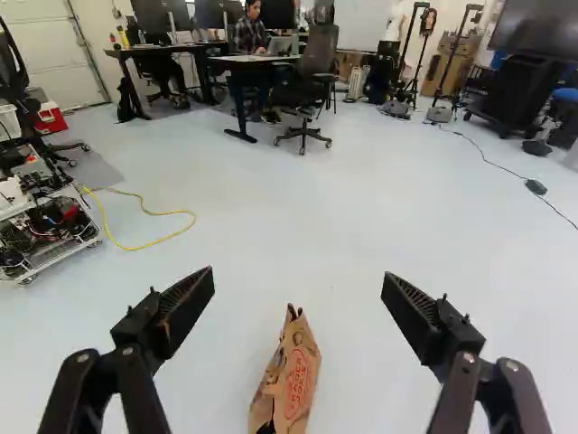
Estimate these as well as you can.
Q1. Give me the range from the camera to point (198, 390). [metres] Just the number.
A1. 0.82

Q2. What distance is point (206, 93) from the camera at in metres? Just the number.
A2. 3.95

Q3. If I'm looking through this camera, how far away is point (290, 104) in metres? Just the number.
A3. 2.10

Q4. What's the z-distance of point (216, 178) from the camera in metres? Just the number.
A4. 2.02

Q5. How far from the camera would you say point (244, 221) is in metres? Just the number.
A5. 1.57

Q6. I need to know which of point (84, 102) and point (82, 213) is farther from the camera.
A6. point (84, 102)

